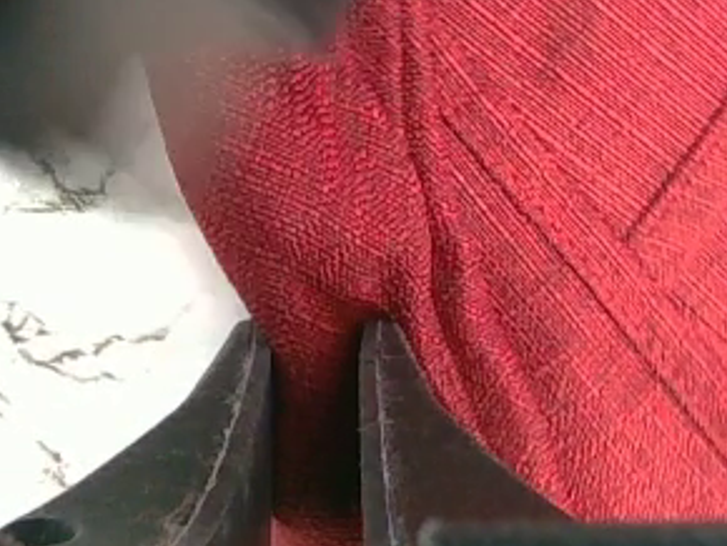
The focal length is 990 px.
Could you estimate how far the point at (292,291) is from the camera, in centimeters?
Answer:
Somewhere near 14.0 centimeters.
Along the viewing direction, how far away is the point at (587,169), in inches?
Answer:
It's about 6.1 inches away.
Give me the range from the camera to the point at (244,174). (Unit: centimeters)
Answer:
It's roughly 13.7 centimeters from the lens.
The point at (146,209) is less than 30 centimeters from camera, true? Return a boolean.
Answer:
True
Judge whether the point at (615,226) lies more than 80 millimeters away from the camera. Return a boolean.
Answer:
True
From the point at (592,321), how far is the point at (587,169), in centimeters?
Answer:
2.4 centimeters
